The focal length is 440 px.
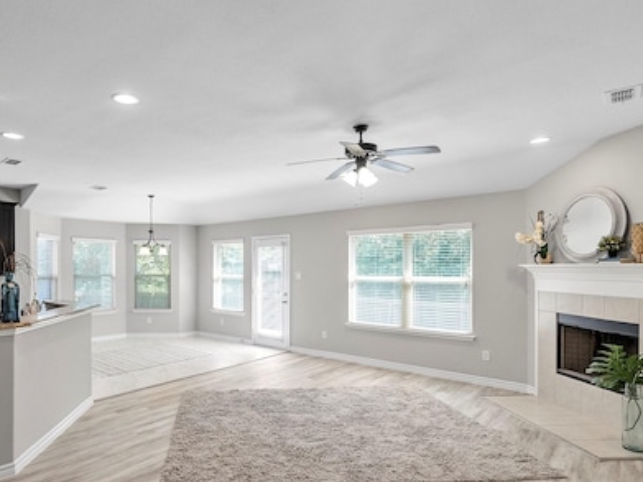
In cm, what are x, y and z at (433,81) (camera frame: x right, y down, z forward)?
(66, -99, 295)

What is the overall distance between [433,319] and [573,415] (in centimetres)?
197

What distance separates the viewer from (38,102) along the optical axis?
2934 mm

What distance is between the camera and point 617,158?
441 cm

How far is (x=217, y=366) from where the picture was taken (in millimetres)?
6357

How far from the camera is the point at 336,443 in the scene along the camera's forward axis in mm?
3686

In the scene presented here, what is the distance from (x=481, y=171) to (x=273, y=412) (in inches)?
138

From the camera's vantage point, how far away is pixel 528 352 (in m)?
5.54

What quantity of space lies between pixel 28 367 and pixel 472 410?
165 inches

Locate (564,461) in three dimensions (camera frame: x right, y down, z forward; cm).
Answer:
(180, 168, 362)

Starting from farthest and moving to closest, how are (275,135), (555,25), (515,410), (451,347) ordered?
(451,347) > (515,410) > (275,135) > (555,25)

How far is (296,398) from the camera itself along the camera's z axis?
4.90 meters

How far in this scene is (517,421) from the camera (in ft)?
14.7

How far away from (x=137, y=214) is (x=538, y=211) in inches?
252

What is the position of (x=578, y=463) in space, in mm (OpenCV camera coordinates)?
(1879, 1679, 3607)

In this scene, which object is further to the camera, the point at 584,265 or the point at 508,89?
the point at 584,265

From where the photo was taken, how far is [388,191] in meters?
6.17

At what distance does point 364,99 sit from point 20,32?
210cm

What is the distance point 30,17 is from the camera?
1.92 m

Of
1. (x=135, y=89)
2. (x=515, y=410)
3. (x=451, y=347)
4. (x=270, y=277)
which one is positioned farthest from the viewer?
(x=270, y=277)

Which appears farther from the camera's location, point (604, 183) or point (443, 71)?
point (604, 183)

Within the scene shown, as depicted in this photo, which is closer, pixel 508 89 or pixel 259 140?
pixel 508 89

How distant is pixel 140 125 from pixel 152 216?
16.1 ft
